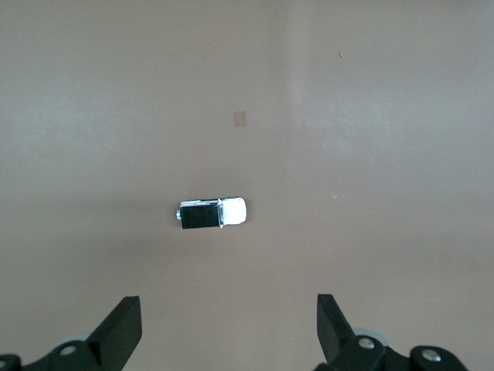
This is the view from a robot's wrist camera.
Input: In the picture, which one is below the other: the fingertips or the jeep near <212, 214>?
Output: the fingertips
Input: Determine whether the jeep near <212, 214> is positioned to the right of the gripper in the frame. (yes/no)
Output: no
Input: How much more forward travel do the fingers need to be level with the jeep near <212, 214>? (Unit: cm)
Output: 39.3 cm
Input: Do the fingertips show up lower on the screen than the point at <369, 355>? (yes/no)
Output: no
